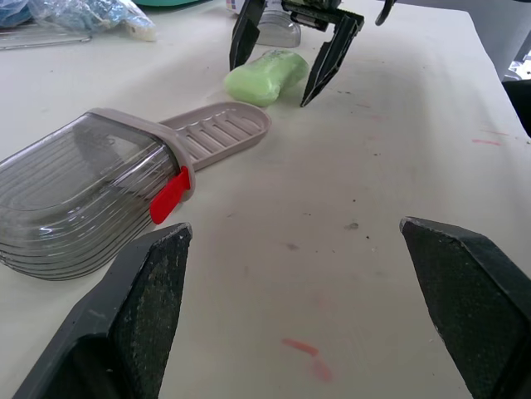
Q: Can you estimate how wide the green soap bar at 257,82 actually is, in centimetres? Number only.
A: 3.4
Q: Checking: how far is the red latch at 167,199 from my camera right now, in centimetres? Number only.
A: 15.8
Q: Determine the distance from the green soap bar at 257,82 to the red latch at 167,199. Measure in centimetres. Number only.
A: 15.4
